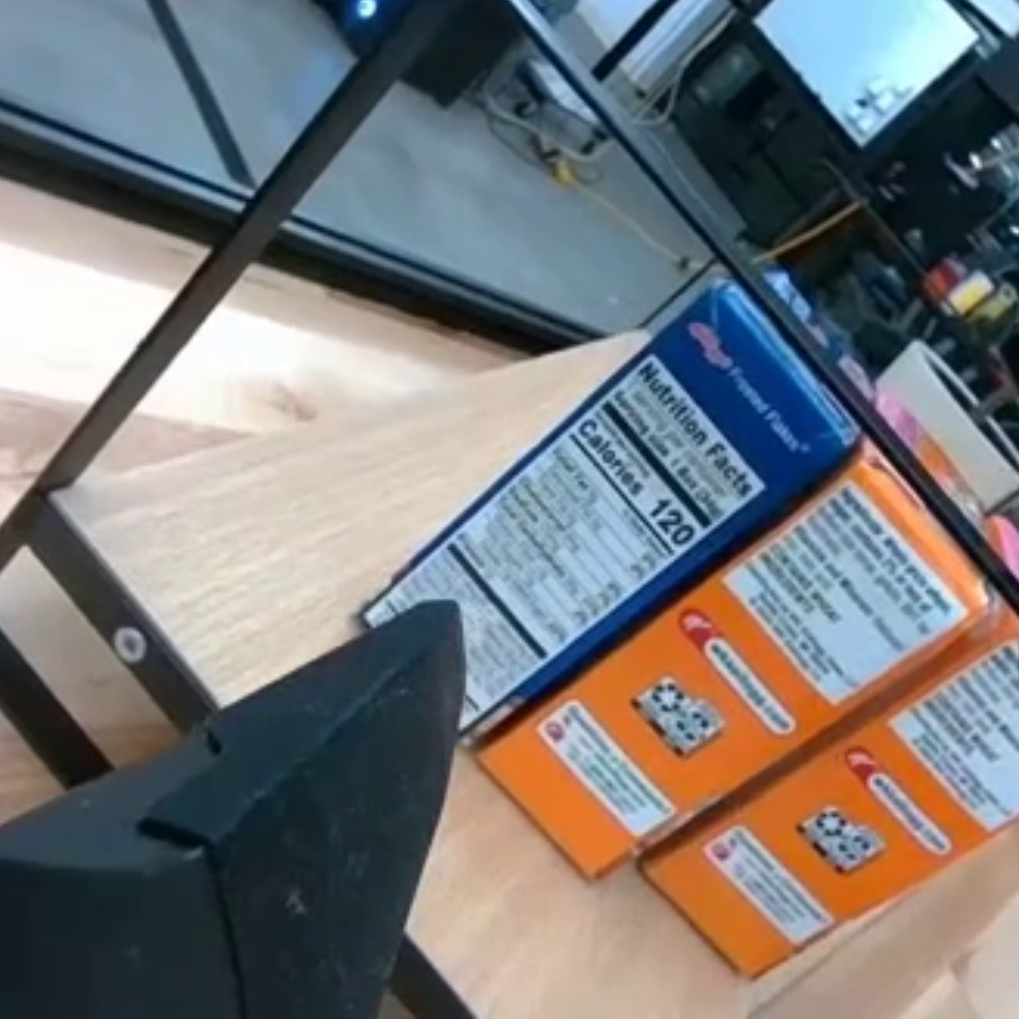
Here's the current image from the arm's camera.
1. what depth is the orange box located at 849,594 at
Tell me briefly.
19.5 cm from the camera.
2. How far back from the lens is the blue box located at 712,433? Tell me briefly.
Looks like 19.3 cm.
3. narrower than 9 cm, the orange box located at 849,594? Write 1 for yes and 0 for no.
1
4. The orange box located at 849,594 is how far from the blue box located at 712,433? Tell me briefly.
About 4.1 cm, straight-line.
